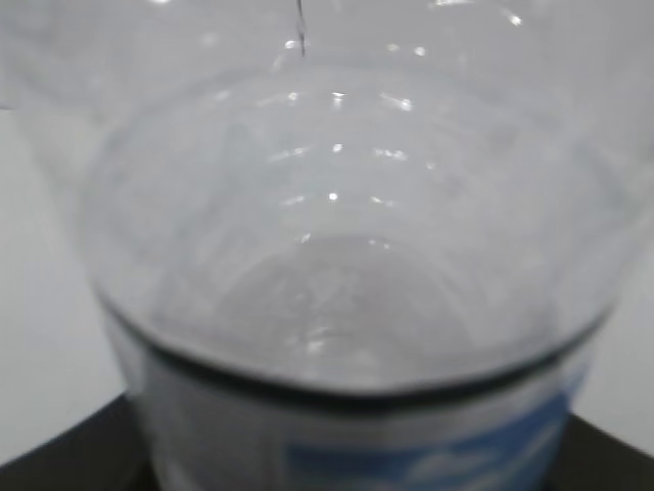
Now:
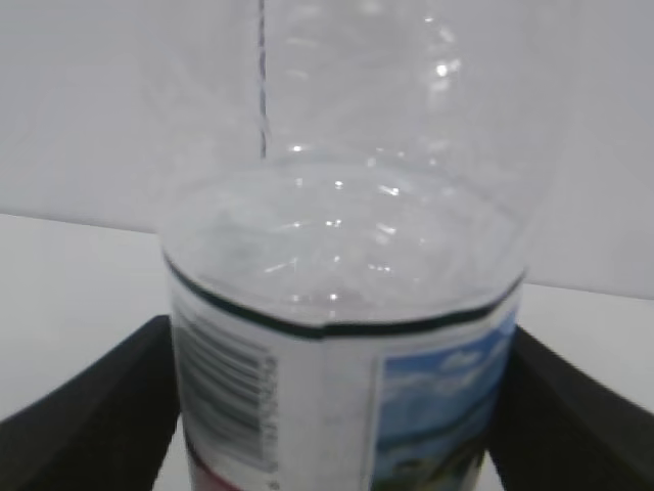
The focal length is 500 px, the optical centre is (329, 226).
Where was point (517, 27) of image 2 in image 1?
out of view
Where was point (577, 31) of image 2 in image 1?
out of view
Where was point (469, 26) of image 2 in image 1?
out of view
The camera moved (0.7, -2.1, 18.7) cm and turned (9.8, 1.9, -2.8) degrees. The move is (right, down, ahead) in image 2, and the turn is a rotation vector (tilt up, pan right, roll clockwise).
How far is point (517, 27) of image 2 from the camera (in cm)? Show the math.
Same point in image 1: out of view, so can't triangulate
Estimated depth ≈ 26.3 cm
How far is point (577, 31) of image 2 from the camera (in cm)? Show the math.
Same point in image 1: out of view, so can't triangulate
Estimated depth ≈ 25.8 cm
